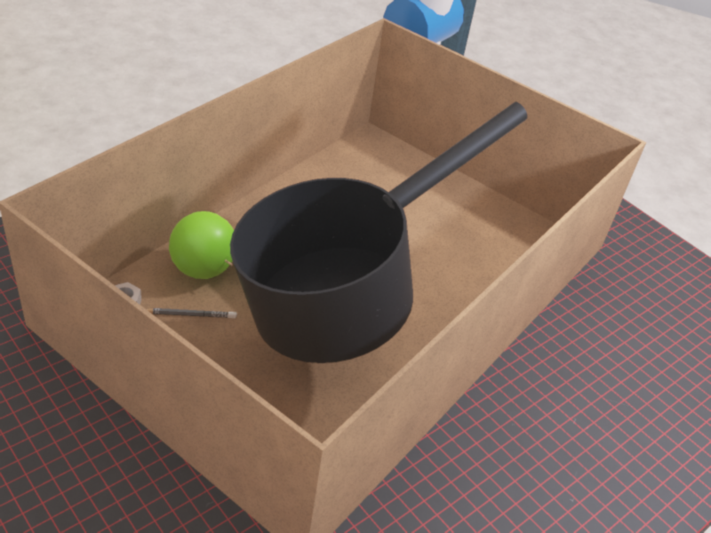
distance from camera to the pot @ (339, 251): 89.1 centimeters
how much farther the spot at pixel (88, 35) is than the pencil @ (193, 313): 167.6 centimeters
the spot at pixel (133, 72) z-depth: 245.8 centimeters
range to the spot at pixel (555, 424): 86.8 centimeters
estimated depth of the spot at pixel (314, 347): 76.6 centimeters
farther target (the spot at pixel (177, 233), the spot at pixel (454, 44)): The spot at pixel (454, 44)
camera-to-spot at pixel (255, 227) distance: 82.9 centimeters
